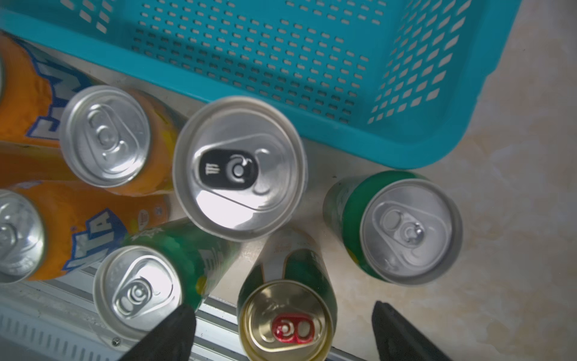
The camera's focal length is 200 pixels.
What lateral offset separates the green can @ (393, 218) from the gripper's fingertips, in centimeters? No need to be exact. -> Measured sideways from the fingers, the position of the green can @ (393, 218) is 6 cm right.
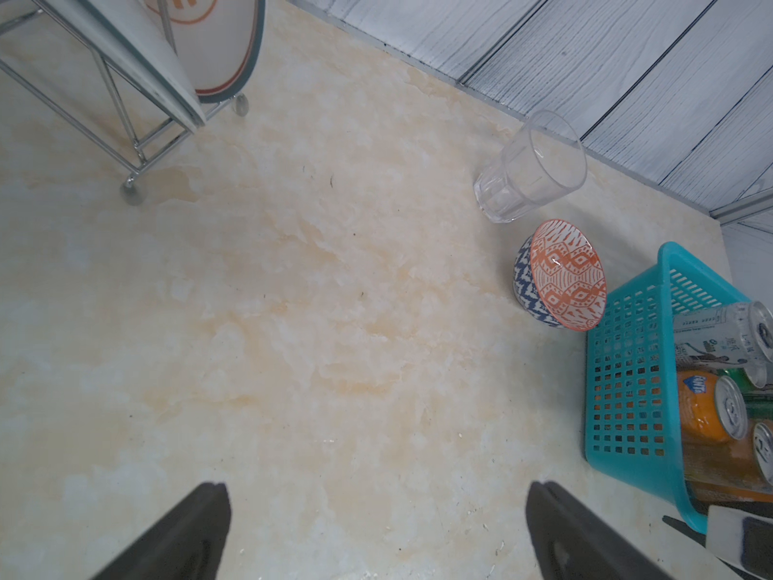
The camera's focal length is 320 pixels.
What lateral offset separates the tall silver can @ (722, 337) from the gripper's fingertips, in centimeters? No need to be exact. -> Measured sideways from the fingers, the position of the tall silver can @ (722, 337) is 35 cm right.
